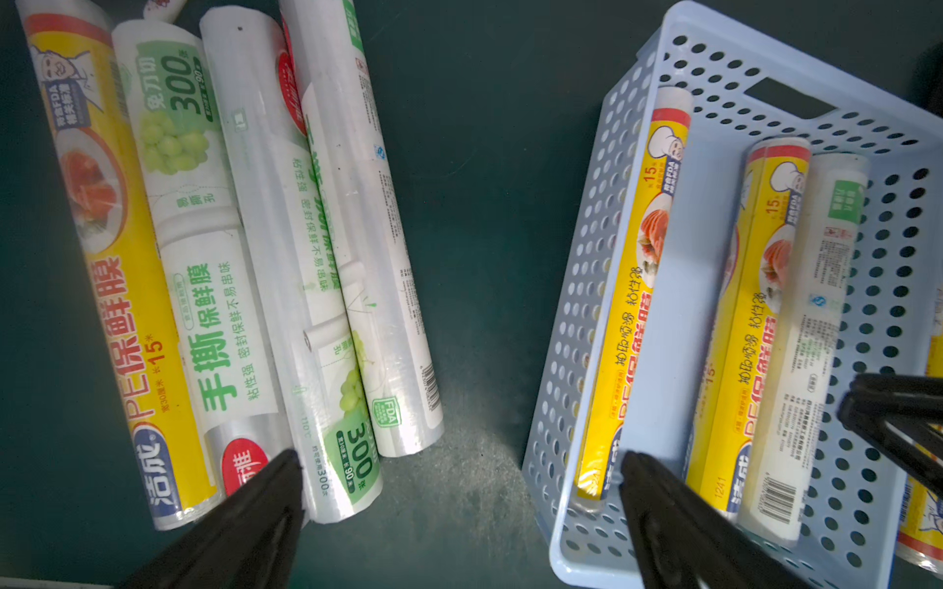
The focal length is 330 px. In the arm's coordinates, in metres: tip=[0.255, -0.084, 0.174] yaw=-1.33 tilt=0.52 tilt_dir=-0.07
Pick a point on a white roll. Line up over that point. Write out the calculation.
White roll: at (345, 138)
Going straight down, the gripper lands at: (435, 373)
Error right in the image ~ -0.056 m
Error up in the image ~ 0.140 m
Image right, in the arm's axes = (cos(yaw), sin(yaw)) = (cos(-1.33), sin(-1.33)) = (0.238, -0.971)
Image up, in the arm's axes = (-sin(yaw), cos(yaw)) = (0.971, 0.238)
Move = error right * image right + error up * image up = -0.056 * (0.238, -0.971) + 0.140 * (0.971, 0.238) = (0.123, 0.088) m
Goal = tip + move = (0.255, -0.084) + (0.123, 0.088) = (0.378, 0.004) m
Length of the move = sqrt(0.123**2 + 0.088**2) = 0.151 m
Lined up before the move (within 0.02 m)? 0.151 >= 0.02, so no
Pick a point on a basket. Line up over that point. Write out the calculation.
Basket: at (705, 54)
Going straight down, the gripper lands at: (435, 373)
Error right in the image ~ 0.181 m
Error up in the image ~ 0.203 m
Image right, in the arm's axes = (cos(yaw), sin(yaw)) = (cos(-1.33), sin(-1.33)) = (0.238, -0.971)
Image up, in the arm's axes = (-sin(yaw), cos(yaw)) = (0.971, 0.238)
Move = error right * image right + error up * image up = 0.181 * (0.238, -0.971) + 0.203 * (0.971, 0.238) = (0.240, -0.127) m
Goal = tip + move = (0.255, -0.084) + (0.240, -0.127) = (0.495, -0.211) m
Length of the move = sqrt(0.240**2 + (-0.127)**2) = 0.272 m
Lined up before the move (within 0.02 m)? 0.272 >= 0.02, so no
